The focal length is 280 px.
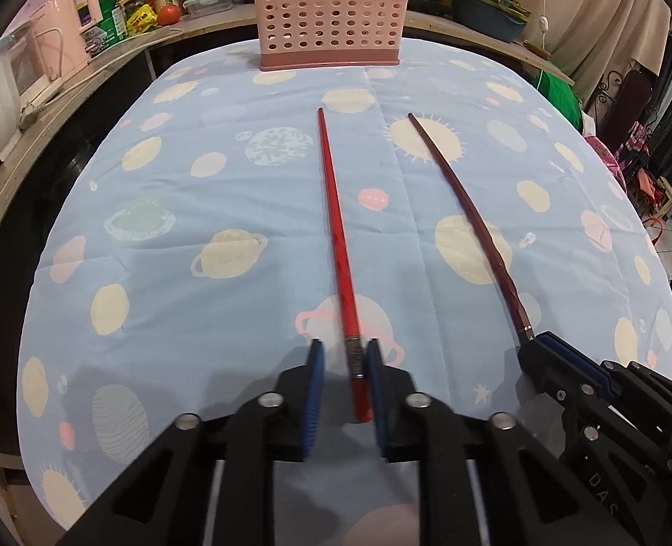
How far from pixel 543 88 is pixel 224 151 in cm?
101.0

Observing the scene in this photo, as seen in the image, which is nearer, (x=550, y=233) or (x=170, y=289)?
(x=170, y=289)

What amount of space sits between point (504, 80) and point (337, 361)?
50.2 centimetres

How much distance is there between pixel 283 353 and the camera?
5.04 inches

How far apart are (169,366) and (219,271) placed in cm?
6.0

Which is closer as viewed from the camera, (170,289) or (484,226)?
(170,289)

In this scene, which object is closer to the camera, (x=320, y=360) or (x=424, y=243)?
(x=320, y=360)

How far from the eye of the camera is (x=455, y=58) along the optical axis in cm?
34.5

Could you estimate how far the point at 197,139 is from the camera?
205 millimetres

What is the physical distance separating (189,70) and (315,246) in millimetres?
398

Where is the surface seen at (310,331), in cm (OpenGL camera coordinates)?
(-1.3, -2.8, -13.4)

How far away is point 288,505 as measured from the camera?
0.306 ft

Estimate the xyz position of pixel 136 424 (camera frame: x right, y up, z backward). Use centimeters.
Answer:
(-10.7, -8.0, -10.4)

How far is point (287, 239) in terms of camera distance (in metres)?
0.16

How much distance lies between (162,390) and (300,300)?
89 millimetres

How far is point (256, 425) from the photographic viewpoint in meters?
0.07

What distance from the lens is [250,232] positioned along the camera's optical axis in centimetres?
16.0

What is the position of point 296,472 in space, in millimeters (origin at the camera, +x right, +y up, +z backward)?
(-18, -90, -102)

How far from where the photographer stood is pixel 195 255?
152mm

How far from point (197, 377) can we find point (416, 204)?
16.3cm

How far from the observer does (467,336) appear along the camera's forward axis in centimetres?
13.2

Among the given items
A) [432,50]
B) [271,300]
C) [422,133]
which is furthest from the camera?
[432,50]

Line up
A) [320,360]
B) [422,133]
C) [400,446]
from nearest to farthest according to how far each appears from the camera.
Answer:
[400,446]
[320,360]
[422,133]
